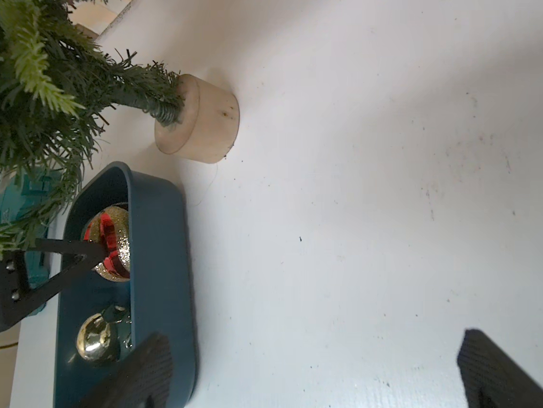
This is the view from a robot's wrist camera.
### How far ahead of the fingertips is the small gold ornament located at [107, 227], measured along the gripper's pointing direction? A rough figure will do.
21 cm

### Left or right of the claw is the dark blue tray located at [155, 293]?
Left

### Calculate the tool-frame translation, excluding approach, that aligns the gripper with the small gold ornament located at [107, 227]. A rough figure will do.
22 cm left, then 12 cm down

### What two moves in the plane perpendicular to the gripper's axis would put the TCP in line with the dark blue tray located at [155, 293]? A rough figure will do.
14 cm left, then 14 cm down

